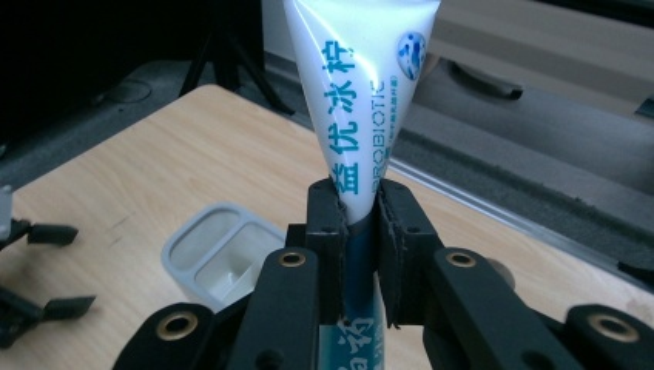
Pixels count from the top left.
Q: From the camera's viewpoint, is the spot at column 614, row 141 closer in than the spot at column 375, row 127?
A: No
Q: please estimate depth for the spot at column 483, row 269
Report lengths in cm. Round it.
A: ~7 cm
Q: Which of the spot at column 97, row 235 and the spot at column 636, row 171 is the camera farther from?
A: The spot at column 636, row 171
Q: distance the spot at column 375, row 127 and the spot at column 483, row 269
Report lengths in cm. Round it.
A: ~4 cm
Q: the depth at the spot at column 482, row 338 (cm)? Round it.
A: ~5 cm
